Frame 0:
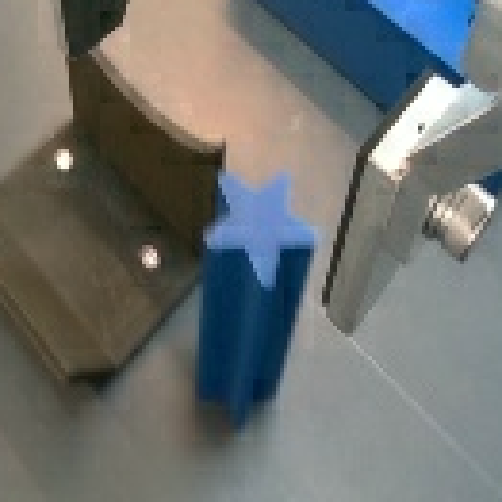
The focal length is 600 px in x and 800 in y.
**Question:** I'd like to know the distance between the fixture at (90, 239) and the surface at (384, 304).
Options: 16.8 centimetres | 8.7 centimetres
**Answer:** 16.8 centimetres

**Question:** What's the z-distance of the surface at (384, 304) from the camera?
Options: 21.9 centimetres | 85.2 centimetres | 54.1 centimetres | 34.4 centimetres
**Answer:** 34.4 centimetres

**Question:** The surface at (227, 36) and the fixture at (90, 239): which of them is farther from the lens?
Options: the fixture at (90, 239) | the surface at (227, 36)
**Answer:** the surface at (227, 36)

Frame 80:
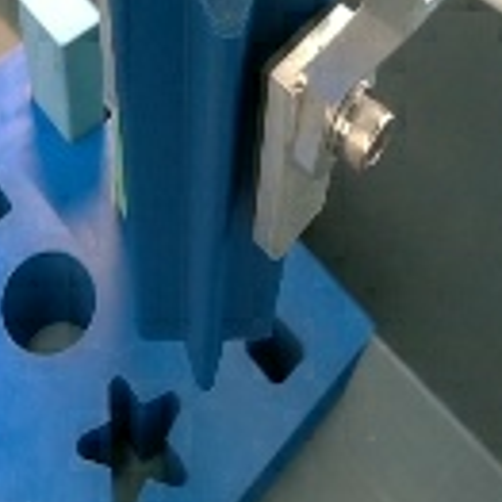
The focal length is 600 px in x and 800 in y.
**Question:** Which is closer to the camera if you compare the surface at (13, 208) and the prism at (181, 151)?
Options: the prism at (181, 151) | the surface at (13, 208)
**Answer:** the prism at (181, 151)

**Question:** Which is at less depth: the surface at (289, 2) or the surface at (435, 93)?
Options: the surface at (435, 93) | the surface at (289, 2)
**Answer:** the surface at (289, 2)

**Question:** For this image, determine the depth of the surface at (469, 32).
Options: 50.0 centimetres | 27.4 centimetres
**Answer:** 27.4 centimetres

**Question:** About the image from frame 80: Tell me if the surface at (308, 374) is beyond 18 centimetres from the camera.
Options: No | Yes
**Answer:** Yes

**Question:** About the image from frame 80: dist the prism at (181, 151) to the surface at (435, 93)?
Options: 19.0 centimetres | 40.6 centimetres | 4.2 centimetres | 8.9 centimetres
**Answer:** 19.0 centimetres

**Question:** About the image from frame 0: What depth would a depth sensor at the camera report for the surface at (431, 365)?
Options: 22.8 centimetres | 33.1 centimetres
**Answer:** 33.1 centimetres

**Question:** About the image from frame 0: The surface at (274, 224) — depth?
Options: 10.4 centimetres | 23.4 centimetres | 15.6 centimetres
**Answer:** 23.4 centimetres

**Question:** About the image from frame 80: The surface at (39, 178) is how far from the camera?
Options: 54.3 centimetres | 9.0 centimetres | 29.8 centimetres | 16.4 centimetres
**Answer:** 29.8 centimetres

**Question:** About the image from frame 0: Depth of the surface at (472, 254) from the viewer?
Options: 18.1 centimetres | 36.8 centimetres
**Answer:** 36.8 centimetres

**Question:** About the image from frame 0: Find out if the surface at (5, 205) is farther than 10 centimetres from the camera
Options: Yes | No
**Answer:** Yes

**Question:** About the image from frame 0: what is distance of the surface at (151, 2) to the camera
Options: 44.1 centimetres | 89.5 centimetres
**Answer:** 44.1 centimetres

